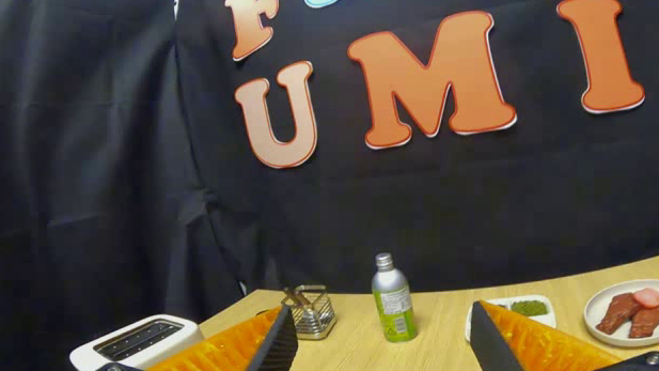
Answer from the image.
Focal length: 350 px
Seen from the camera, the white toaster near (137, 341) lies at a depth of 0.421m.
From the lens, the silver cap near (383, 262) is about 0.579m away.
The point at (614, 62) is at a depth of 0.524m.
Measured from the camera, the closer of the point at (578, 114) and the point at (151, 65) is the point at (578, 114).
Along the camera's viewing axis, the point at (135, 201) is 1.050m out.
